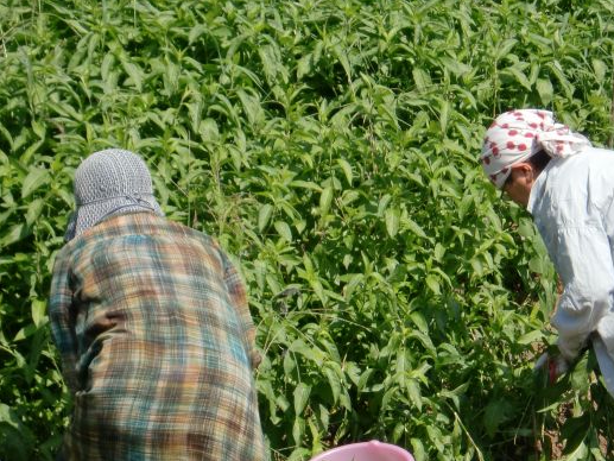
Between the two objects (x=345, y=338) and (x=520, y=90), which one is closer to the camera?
(x=345, y=338)

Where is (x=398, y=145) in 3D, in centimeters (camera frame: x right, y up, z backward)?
(39, 36, -507)

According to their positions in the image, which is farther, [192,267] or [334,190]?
[334,190]

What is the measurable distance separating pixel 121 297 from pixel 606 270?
149 centimetres

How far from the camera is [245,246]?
460 centimetres

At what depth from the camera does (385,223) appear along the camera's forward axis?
15.6ft

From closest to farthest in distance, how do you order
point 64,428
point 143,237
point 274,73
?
point 143,237, point 64,428, point 274,73

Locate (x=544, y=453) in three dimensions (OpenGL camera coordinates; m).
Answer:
(0.89, -0.83, -4.47)

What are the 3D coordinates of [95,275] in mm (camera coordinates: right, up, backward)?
(-588, -124, -3316)

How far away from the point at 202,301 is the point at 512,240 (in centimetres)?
194

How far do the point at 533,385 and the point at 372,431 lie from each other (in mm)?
632

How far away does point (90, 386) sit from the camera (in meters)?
3.29

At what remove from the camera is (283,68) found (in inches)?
217

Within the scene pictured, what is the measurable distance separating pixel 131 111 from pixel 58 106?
29cm

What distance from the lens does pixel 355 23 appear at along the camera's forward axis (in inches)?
231

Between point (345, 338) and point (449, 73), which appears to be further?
point (449, 73)

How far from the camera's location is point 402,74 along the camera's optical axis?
5.81 meters

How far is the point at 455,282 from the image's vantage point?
4845 mm

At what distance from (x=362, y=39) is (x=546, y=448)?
2.28m

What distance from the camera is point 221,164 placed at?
495cm

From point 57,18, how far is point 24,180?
1480 mm

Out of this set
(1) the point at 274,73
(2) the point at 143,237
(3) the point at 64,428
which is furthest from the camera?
(1) the point at 274,73

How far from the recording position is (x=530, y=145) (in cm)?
388
